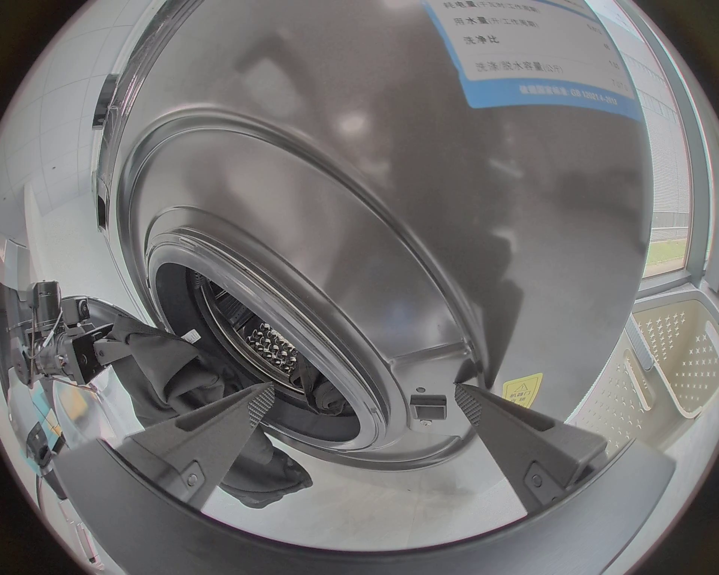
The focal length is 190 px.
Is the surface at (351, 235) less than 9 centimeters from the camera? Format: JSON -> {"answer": true}
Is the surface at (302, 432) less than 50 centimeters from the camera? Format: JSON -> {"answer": true}
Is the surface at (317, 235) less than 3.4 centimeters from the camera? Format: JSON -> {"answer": false}
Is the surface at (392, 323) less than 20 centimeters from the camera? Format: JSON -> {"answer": true}
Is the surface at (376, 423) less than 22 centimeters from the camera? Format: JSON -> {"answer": true}
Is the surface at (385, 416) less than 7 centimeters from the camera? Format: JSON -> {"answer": false}
